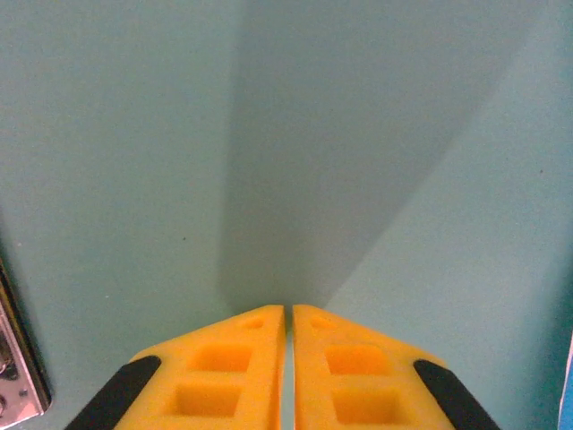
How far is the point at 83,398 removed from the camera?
0.081 m

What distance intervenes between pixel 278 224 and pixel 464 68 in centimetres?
6.1

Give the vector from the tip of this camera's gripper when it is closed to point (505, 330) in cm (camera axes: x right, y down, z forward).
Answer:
(7.3, 0.9, 2.1)

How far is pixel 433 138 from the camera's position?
0.087 m

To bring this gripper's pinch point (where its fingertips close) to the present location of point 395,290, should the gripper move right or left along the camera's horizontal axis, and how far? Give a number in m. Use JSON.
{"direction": "right", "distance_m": 0.029}

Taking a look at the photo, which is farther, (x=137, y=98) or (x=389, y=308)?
(x=389, y=308)

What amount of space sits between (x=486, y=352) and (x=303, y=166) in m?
0.093

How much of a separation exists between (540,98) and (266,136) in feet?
0.261

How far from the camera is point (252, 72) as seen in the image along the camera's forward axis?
0.076 meters

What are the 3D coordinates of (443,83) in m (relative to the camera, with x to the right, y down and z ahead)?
(0.040, -0.032, 0.087)

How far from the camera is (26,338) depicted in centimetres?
7.8

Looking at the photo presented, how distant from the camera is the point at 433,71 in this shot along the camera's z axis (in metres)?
0.086

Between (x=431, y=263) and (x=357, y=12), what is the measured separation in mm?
67

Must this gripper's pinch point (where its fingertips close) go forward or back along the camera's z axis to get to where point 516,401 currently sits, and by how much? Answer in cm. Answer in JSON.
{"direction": "forward", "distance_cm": 3.5}

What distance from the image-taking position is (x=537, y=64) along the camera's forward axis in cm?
9.3

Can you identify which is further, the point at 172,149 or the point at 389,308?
the point at 389,308

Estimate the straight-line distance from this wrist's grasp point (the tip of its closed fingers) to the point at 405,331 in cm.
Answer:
3.5

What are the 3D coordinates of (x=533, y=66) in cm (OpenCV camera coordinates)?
(6.7, -3.9, 9.3)

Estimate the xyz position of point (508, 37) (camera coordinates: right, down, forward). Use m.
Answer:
(0.058, -0.046, 0.090)

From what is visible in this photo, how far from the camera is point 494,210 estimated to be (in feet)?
0.328

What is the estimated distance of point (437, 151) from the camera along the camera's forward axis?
0.089 metres

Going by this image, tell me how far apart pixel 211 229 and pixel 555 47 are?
0.338ft

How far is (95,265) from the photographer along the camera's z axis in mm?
77

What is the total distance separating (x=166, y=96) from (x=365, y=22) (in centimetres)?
4.7
